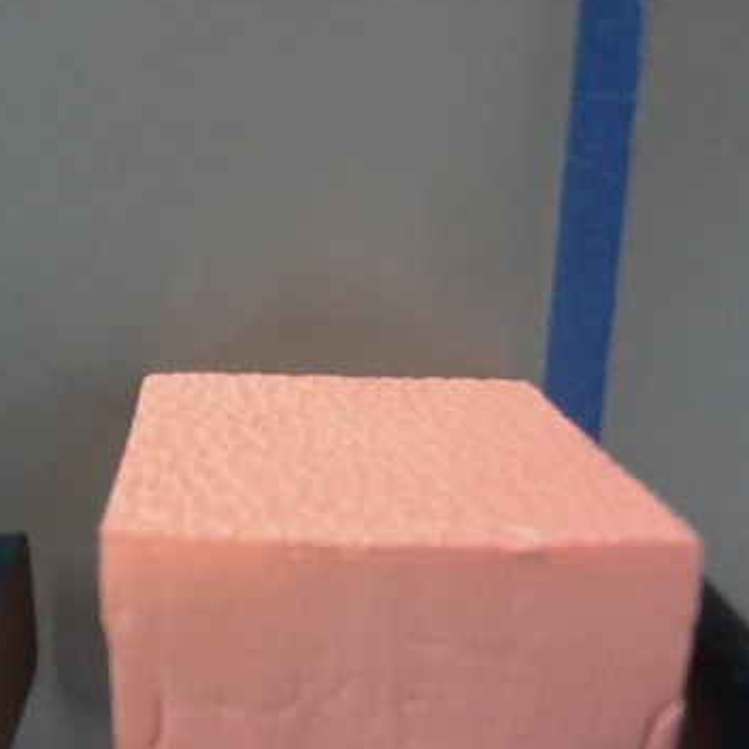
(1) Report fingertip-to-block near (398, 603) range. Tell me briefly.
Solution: 0.063 metres from the fingertips.
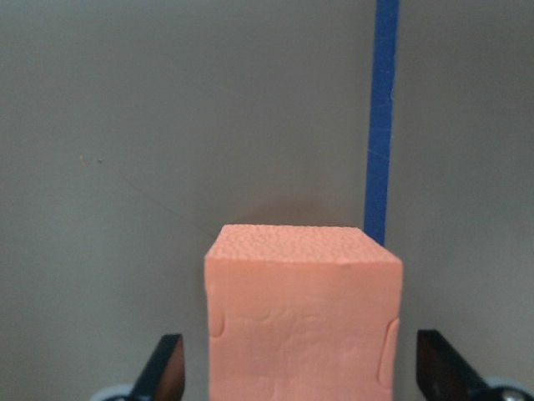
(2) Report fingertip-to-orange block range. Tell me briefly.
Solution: 0.048 metres from the fingertips.
